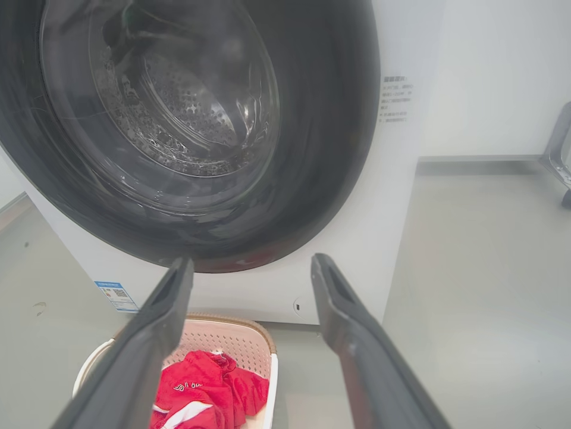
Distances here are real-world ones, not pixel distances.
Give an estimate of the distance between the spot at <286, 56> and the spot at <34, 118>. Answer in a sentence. The vector from the spot at <286, 56> to the spot at <34, 118> has a length of 31.0 cm.
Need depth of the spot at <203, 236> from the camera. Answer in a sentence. Along the camera's viewing axis, the spot at <203, 236> is 44.0 cm out.
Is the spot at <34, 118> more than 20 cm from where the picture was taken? Yes.
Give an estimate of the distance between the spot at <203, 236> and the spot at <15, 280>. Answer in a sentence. As the crow flies, the spot at <203, 236> to the spot at <15, 280> is 77.5 cm.
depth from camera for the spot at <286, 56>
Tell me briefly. The depth at the spot at <286, 56> is 27.4 cm.
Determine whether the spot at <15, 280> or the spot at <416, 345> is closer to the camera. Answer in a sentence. Depth-wise, of the spot at <15, 280> and the spot at <416, 345>, the nearer is the spot at <416, 345>.
